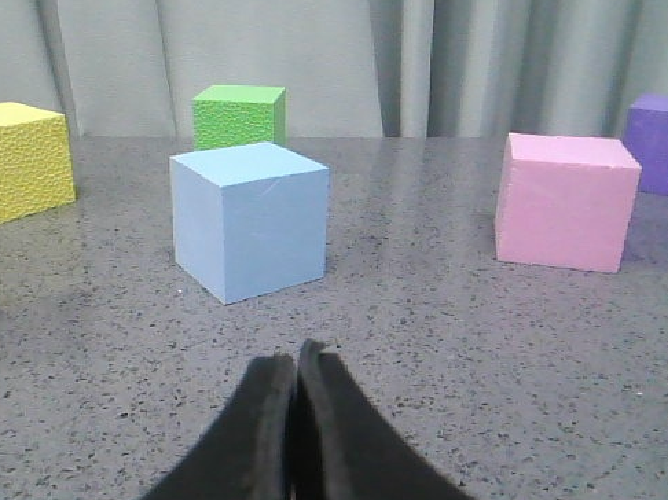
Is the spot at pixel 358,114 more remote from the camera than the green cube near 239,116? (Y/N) Y
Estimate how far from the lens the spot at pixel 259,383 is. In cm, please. around 10.6 centimetres
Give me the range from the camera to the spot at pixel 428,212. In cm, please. around 45.5 centimetres
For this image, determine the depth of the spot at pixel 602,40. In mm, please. around 637 millimetres
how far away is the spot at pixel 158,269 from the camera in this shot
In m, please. around 0.358 metres
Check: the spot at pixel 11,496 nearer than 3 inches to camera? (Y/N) N
